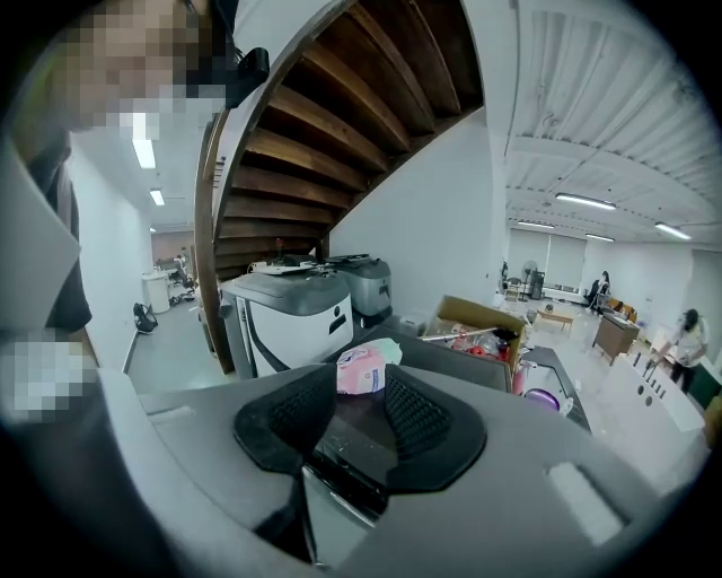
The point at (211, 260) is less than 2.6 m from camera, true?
Yes

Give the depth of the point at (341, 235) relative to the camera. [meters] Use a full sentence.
The range from the camera to the point at (341, 235) is 1.88 m.

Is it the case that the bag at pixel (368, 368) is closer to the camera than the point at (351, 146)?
Yes

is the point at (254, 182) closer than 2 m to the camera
Yes

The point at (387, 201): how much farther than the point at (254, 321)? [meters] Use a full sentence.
The extra depth of the point at (387, 201) over the point at (254, 321) is 0.85 m.

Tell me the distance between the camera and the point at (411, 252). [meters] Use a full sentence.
The z-distance from the camera to the point at (411, 252) is 1.49 m.

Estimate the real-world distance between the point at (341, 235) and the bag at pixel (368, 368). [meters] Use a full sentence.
Measured point to point, the point at (341, 235) and the bag at pixel (368, 368) are 1.68 m apart.

